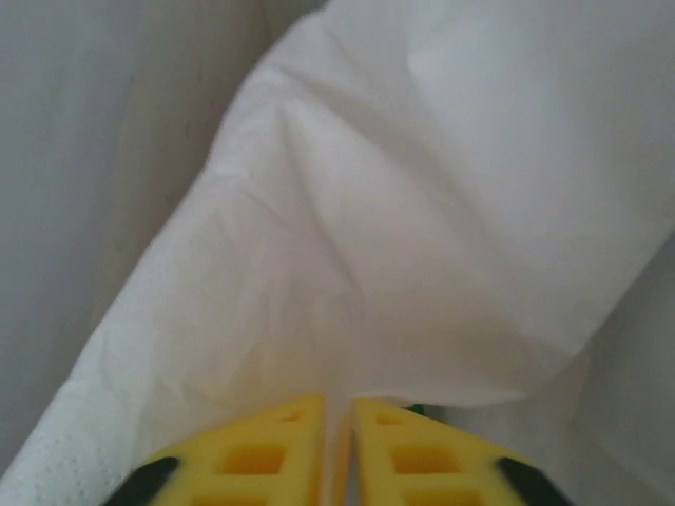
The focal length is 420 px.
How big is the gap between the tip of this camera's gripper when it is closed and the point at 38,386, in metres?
0.310

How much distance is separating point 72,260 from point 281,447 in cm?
30.0

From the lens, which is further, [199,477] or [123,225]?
[123,225]

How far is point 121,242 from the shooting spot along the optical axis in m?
0.303

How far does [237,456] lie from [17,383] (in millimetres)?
324

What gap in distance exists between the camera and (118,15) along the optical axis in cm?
29.3

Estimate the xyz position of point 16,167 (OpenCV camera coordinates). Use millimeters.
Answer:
(-231, -64, 297)

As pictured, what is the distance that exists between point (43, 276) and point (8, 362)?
2.66 inches

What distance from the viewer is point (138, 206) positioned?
11.92 inches

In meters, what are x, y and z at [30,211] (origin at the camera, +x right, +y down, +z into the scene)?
(-0.223, -0.033, 0.300)

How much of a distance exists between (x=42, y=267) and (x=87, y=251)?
35 millimetres

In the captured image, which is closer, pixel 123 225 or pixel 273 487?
pixel 273 487

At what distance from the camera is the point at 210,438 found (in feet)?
0.236

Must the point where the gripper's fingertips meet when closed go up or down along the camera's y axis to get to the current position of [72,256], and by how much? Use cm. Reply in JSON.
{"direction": "up", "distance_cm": 3.5}

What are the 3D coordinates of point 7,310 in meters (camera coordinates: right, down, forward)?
(-0.241, 0.040, 0.302)

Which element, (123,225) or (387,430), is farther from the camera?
(123,225)

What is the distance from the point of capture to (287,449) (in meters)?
0.068

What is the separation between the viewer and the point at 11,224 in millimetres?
299

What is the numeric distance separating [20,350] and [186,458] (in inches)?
12.56

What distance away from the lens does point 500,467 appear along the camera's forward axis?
61 millimetres

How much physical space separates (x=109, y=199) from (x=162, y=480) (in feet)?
0.956

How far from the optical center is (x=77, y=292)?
0.304 meters

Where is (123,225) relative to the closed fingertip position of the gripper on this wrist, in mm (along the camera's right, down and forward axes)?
(-157, -58, 209)

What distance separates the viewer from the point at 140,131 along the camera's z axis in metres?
0.300

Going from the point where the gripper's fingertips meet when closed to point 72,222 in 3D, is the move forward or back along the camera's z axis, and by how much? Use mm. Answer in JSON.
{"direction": "forward", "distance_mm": 208}
